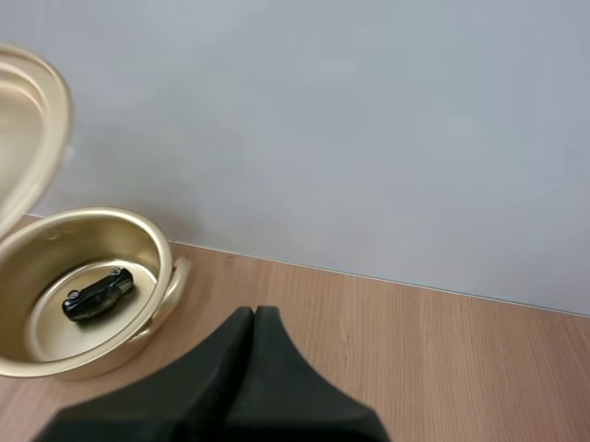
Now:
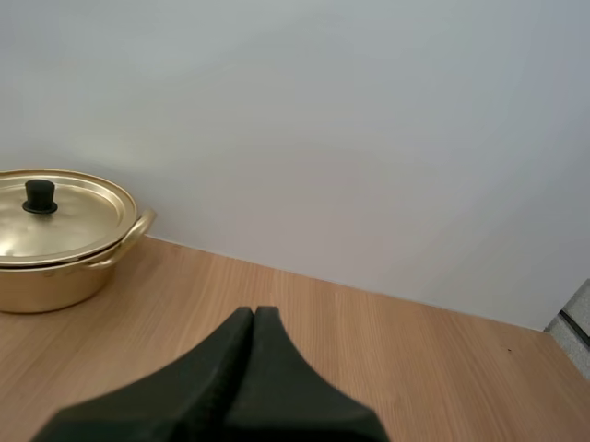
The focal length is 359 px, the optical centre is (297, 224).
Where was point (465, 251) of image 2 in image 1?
out of view
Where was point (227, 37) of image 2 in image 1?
[230, 11]
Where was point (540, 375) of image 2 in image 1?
out of view
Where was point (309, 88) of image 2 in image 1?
[370, 69]
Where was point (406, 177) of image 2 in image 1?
[529, 174]
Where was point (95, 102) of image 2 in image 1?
[96, 120]
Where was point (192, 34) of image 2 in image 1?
[180, 16]
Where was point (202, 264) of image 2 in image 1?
[260, 278]
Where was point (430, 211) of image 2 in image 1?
[565, 212]
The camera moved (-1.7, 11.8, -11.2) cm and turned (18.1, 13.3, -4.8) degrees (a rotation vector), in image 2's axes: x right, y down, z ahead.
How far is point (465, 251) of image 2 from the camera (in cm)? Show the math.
Same point in image 1: out of view, so can't triangulate
Depth by eye ≈ 45.2 cm
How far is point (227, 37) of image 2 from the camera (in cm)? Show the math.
Same point in image 1: (230, 11)
Lens distortion: small
With the camera's turn undone = (230, 11) rotated by (-18.1, -13.3, 4.8) degrees = (165, 128)
Shift in y = 128 - 37 = 91 px
Pixels from centre = 128 - 224 = -96 px
Depth = (focal length × move down - pixels from centre × move ahead) / shift = (359 × 11.8 - (-96) × (-11.2)) / 91 = (4236.2 - 1075.2) / 91 = 3161 / 91 = 34.7 cm
